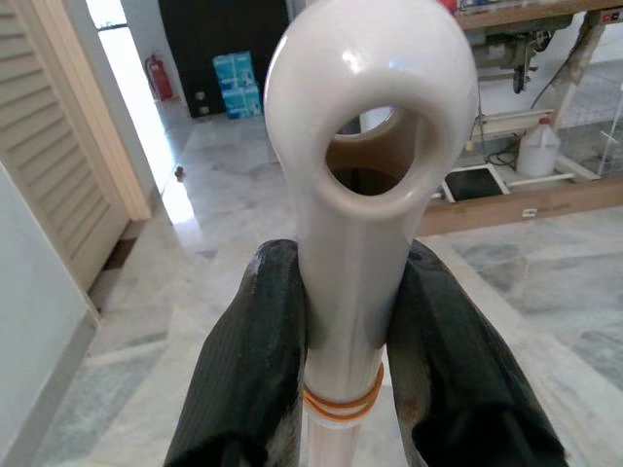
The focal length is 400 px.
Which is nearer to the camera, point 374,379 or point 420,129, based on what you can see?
point 420,129

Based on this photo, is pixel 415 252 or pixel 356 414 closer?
pixel 415 252

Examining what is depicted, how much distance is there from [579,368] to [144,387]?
110.9cm

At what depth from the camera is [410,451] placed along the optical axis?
68 mm

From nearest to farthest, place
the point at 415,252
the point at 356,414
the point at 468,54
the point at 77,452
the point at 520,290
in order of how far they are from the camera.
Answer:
the point at 468,54 → the point at 415,252 → the point at 356,414 → the point at 77,452 → the point at 520,290

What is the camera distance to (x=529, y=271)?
1264mm

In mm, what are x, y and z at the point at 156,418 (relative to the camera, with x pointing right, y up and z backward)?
(-396, -458, -977)

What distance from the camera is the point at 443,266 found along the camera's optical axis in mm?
85

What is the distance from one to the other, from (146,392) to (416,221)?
1.160 metres

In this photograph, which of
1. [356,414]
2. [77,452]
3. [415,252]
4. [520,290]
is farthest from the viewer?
[520,290]

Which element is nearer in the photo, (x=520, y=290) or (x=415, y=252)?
(x=415, y=252)

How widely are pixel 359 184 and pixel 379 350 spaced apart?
0.042 metres

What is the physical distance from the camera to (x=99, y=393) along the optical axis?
1.059 m

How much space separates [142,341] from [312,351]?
1.263 m

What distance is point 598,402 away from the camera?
2.934 ft

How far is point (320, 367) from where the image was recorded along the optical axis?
0.313 ft

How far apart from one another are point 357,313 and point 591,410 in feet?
3.515

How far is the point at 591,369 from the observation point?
0.959m

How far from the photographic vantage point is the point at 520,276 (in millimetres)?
1247

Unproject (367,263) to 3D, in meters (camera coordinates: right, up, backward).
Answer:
(0.009, -0.005, -0.069)

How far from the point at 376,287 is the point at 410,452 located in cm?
2.9

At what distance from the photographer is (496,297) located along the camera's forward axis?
3.894ft

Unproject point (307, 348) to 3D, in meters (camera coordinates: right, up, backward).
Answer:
(-0.002, -0.025, -0.086)
